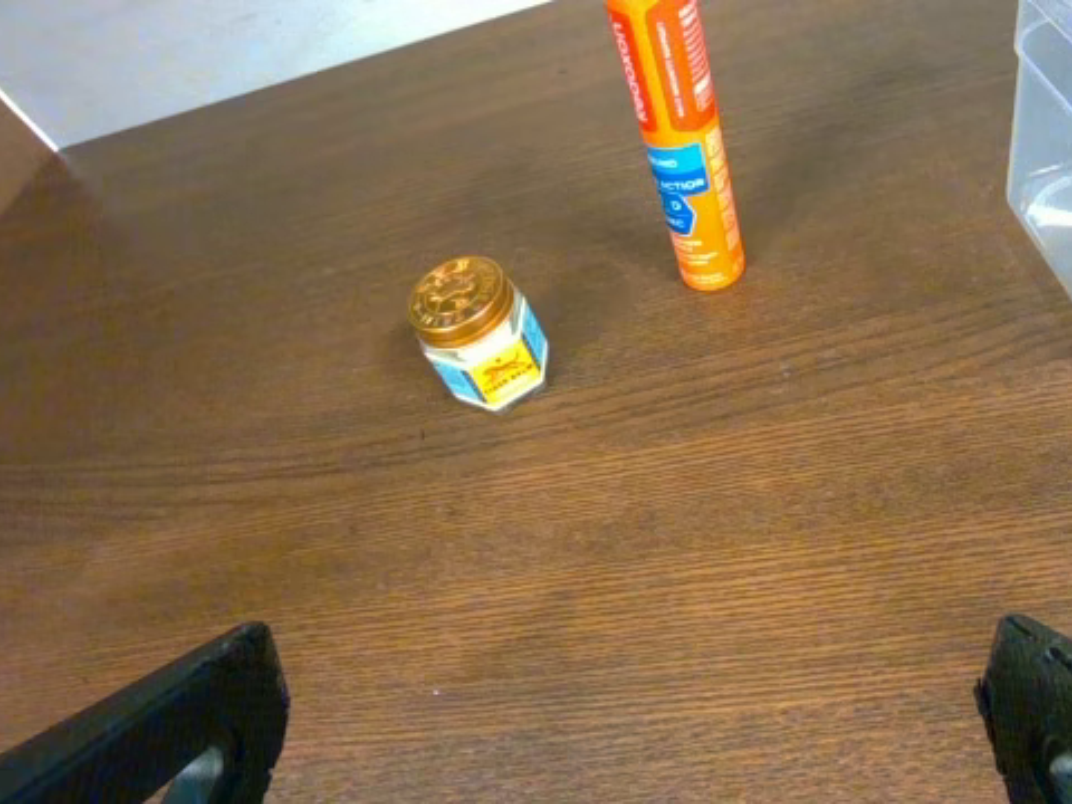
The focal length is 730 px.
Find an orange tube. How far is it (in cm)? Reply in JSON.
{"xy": [671, 92], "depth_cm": 23.8}
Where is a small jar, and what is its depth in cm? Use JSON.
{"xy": [472, 316], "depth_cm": 26.1}
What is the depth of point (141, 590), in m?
0.28
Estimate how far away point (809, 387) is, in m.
0.26
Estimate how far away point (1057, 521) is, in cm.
21.0
